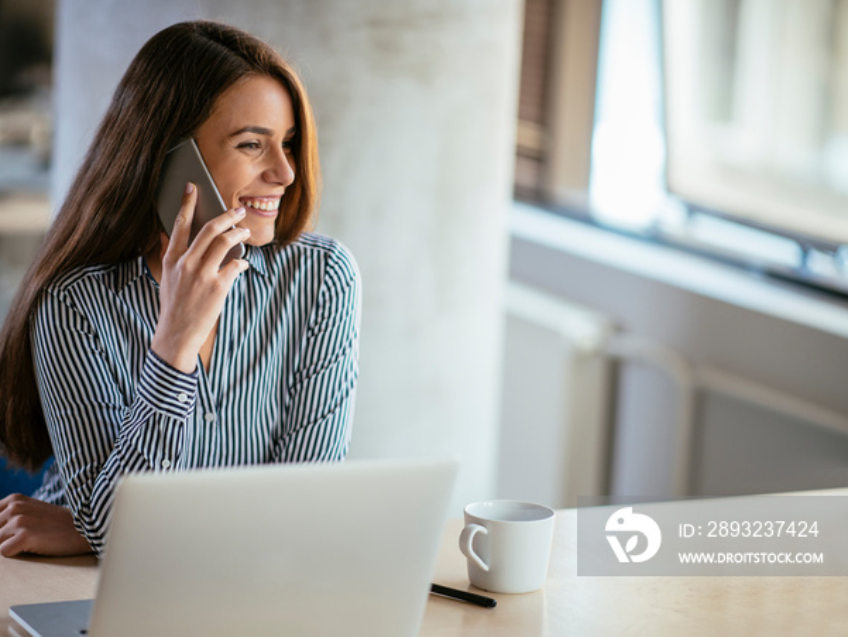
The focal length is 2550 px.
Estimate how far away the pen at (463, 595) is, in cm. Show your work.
Edges: (429, 588), (496, 605)
Real size parallel to the image plane ≈ 6.5 cm
Size in the image = √((496 − 429)² + (605 − 588)²) = 69 px
Depth = focal length × real size / size in the image = 2550 × 6.5 / 69 = 240.2 cm
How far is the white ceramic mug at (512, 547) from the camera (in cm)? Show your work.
Edges: (458, 545), (552, 545)
Real size parallel to the image plane ≈ 8.9 cm
Size in the image = 552 − 458 = 94 px
Depth = focal length × real size / size in the image = 2550 × 8.9 / 94 = 241.4 cm
